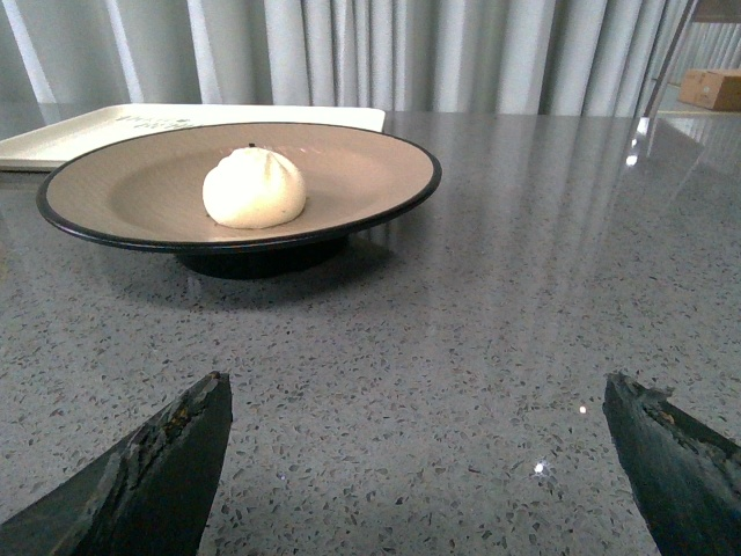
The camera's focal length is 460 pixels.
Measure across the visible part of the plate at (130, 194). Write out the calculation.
Real size ~ 20.5 cm
Edge pixels: (37, 200), (440, 175)
Size in pixels = sqrt((440 - 37)**2 + (200 - 175)**2) = 404 px
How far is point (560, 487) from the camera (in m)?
0.146
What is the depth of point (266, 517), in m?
0.136
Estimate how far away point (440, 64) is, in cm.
66.5
